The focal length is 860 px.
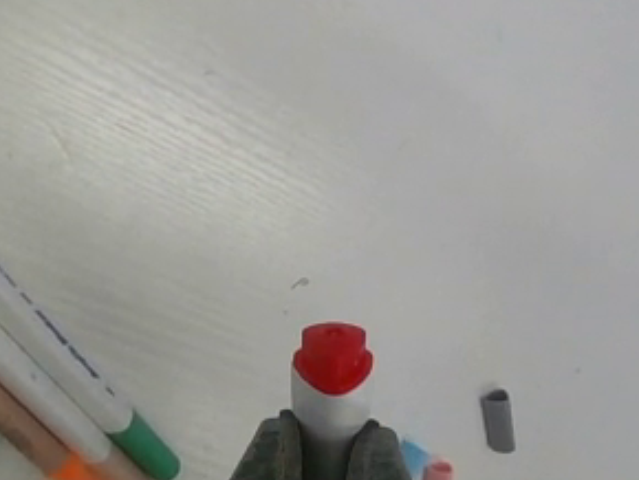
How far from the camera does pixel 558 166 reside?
400 millimetres

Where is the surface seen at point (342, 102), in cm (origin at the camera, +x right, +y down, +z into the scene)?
(0.9, -5.1, 33.6)

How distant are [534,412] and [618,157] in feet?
0.434

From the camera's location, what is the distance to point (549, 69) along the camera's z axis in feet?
1.268

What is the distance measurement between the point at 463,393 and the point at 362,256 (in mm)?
92

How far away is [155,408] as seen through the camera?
31.8 cm

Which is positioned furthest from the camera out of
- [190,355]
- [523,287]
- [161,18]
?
[523,287]

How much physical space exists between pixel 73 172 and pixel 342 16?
0.114 meters

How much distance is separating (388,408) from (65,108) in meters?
0.184

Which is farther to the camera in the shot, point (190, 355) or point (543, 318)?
point (543, 318)

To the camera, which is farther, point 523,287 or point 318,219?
point 523,287

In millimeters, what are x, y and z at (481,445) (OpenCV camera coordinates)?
(79, 100, 409)

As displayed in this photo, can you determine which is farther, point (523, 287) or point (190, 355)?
point (523, 287)

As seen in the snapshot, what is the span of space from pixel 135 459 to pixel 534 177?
21.4 centimetres

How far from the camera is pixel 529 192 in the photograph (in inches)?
15.51

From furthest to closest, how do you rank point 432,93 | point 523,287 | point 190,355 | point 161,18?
point 523,287 → point 432,93 → point 190,355 → point 161,18

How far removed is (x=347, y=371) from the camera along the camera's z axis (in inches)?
5.21

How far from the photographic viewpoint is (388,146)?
0.350 metres

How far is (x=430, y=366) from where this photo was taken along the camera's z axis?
0.383 metres

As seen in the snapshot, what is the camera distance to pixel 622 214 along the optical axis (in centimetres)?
42.9

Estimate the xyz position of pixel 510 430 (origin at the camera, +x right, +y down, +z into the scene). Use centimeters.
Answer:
(9.2, 9.2, 40.6)

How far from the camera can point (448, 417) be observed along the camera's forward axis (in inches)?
15.52

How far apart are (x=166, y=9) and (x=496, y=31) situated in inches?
5.63
